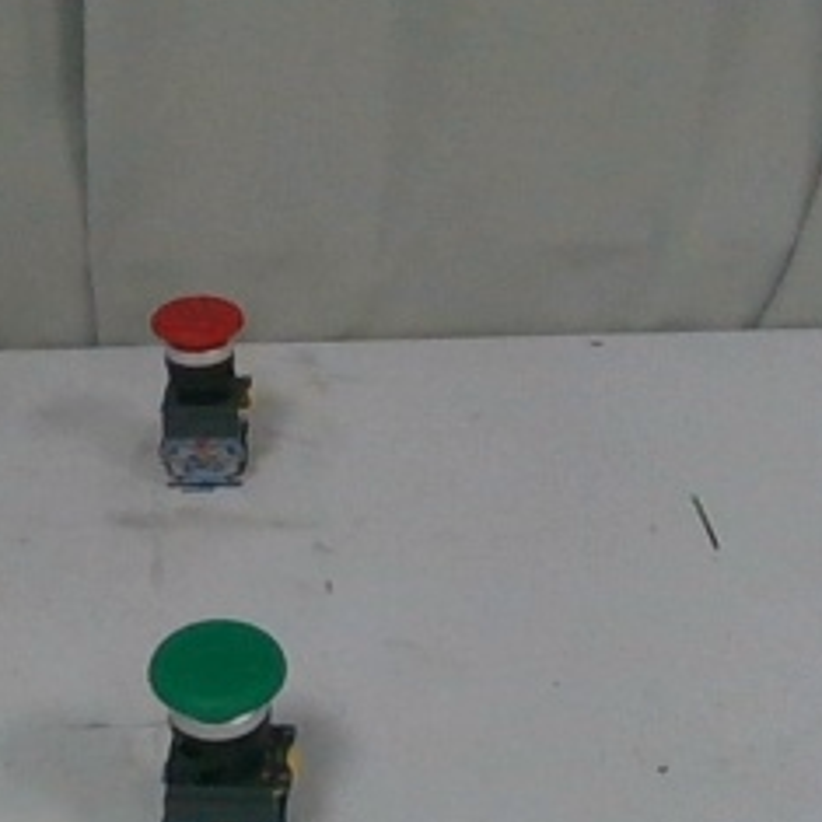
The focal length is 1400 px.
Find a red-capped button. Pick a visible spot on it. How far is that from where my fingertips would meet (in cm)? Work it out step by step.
Where the fingertips would meet: at (366, 728), depth ≈ 10.0 cm
Red-capped button: at (190, 327), depth ≈ 56.9 cm
Ahead = object depth − fingertip depth = 56.9 − 10.0 = 46.9 cm
Right of the fingertips ≈ -3.5 cm
Down from the fingertips ≈ -5.9 cm
Distance = √(ahead² + right² + down²) = √(46.9² + (-3.5)² + (-5.9)²) = 47.4 cm
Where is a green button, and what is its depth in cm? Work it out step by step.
Position in the image: (222, 669)
Edge pixels: (152, 671), (285, 671)
Span in pixels = 285 − 152 = 133 px
Actual span ≈ 3.7 cm
Distance = focal length × actual span ÷ span in pixels = 1400 × 3.7 ÷ 133 = 38.9 cm
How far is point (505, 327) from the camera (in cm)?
70.6
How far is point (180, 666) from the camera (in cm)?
39.0
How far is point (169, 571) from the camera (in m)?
0.551
